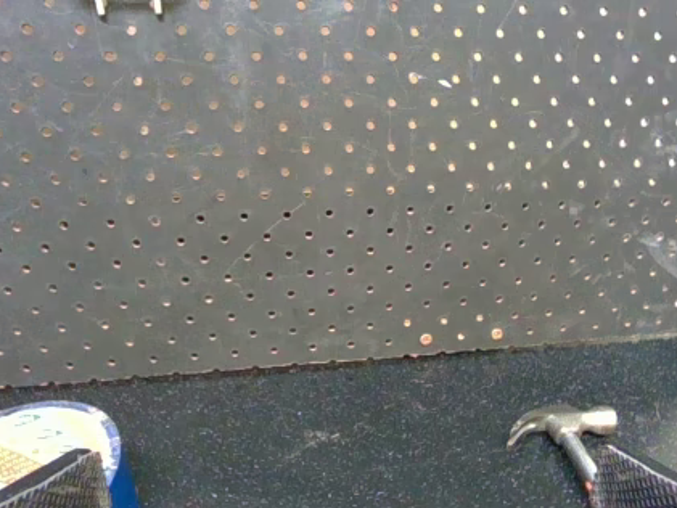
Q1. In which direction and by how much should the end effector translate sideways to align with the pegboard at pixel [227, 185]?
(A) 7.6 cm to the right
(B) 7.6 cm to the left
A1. B

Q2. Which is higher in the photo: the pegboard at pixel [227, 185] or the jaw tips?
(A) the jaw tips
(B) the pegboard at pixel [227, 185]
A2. B

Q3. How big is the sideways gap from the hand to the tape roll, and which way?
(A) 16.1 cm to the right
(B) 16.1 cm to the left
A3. B

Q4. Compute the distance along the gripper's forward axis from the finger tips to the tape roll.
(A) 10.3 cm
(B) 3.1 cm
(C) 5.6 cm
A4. A

